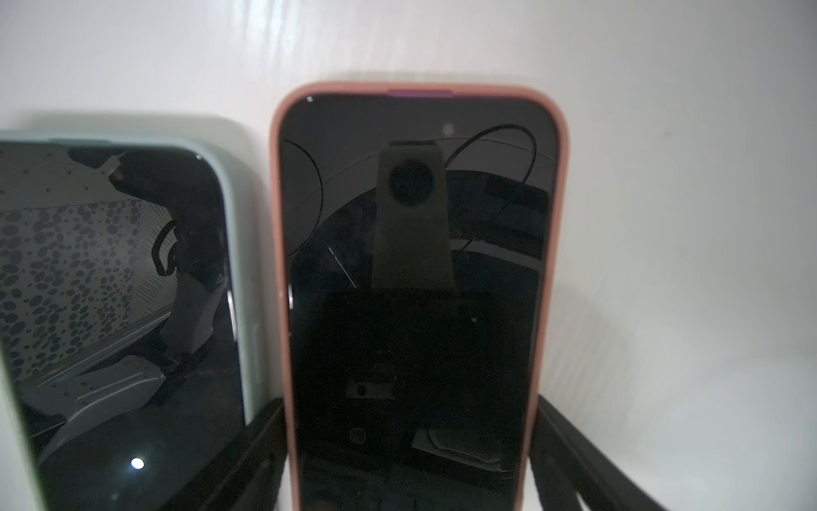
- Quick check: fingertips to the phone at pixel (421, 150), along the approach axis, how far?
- 14 mm.
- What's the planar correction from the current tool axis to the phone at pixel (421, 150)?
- 4 mm right and 76 mm up.
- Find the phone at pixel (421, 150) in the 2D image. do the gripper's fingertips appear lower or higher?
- Lower.
